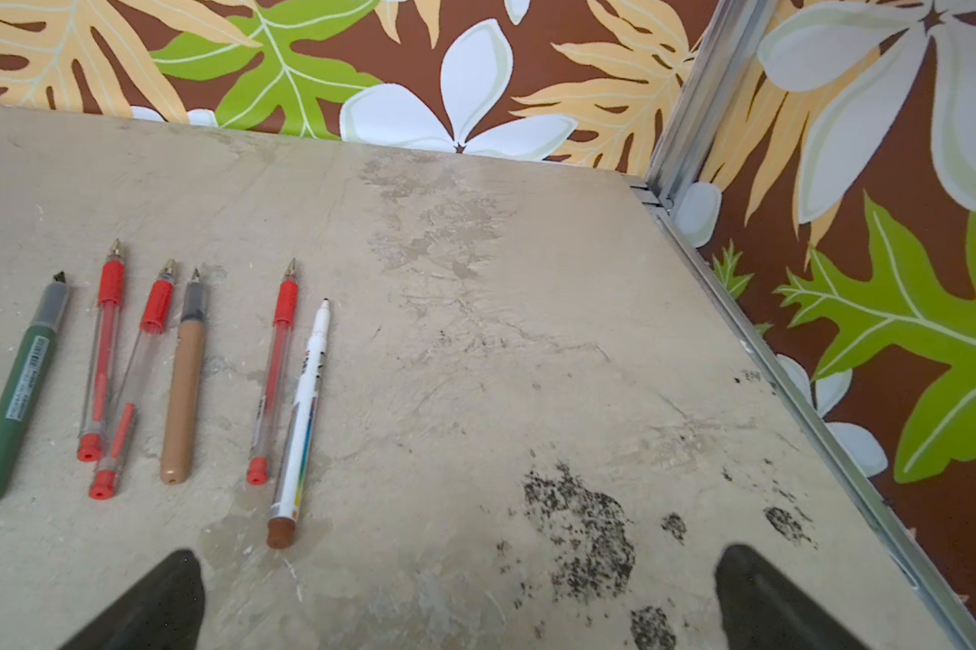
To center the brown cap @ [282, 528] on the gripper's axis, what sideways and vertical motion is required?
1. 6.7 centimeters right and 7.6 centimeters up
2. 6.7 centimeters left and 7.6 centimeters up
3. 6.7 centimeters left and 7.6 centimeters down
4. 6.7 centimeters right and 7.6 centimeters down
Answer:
3.
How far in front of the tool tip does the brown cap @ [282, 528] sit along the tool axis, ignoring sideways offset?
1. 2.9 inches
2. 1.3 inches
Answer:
1.
